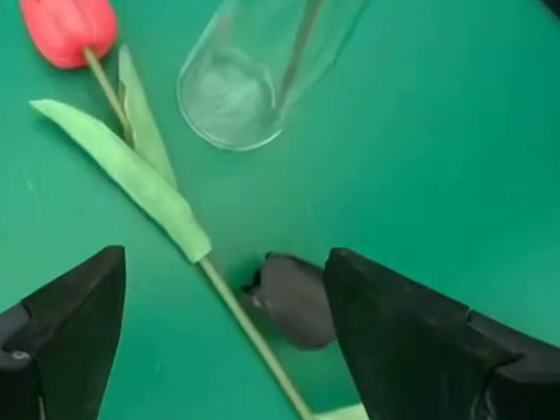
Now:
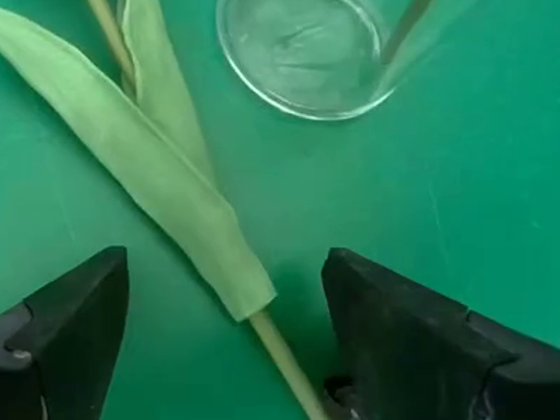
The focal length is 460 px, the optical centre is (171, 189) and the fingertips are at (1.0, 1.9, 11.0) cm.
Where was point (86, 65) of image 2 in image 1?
[103, 128]
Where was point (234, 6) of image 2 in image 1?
[186, 80]
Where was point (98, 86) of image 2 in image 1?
[110, 140]
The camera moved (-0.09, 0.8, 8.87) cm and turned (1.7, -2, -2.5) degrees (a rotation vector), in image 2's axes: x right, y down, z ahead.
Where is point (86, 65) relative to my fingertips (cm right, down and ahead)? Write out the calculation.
In image 1: (103, 128)
Lens distortion: small
Without the rotation = (103, 128) rotated by (-1.7, 2, 2.5) degrees = (122, 140)
Disparity in y = 140 - 65 = 75 px
Pixels from centre = 140 - 189 = -49 px
Depth = (focal length * move down - pixels from centre * move ahead) / disparity = (460 * 0.8 - (-49) * 8.87) / 75 = (368 - (-434.63)) / 75 = 802.63 / 75 = 10.7 cm
Right of the camera = (x - centre x) * depth / focal length = (86 - 171) * 10.7 / 460 = -2.0 cm
Down from the camera = (y - centre y) * depth / focal length = (65 - 189) * 10.7 / 460 = -2.9 cm
From the fingertips = (right, down, depth) - fingertips = (-2.0, -2.9, 10.7) - (1.0, 1.9, 11.0) = (-3.0, -4.8, -0.3) cm
Between the fingers? no
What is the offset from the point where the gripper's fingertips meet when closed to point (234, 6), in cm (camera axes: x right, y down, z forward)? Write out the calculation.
In image 1: (186, 80)
Lens distortion: small
Without the rotation = (186, 80) rotated by (-1.7, 2, 2.5) degrees = (206, 95)
Disparity in y = 95 - 6 = 89 px
Pixels from centre = 95 - 189 = -94 px
Depth = (focal length * move down - pixels from centre * move ahead) / disparity = (460 * 0.8 - (-94) * 8.87) / 89 = (368 - (-833.78)) / 89 = 1201.78 / 89 = 13.5 cm
Right of the camera = (x - centre x) * depth / focal length = (234 - 171) * 13.5 / 460 = 1.8 cm
Down from the camera = (y - centre y) * depth / focal length = (6 - 189) * 13.5 / 460 = -5.4 cm
From the fingertips = (right, down, depth) - fingertips = (1.8, -5.4, 13.5) - (1.0, 1.9, 11.0) = (0.8, -7.3, 2.5) cm
Between the fingers? no
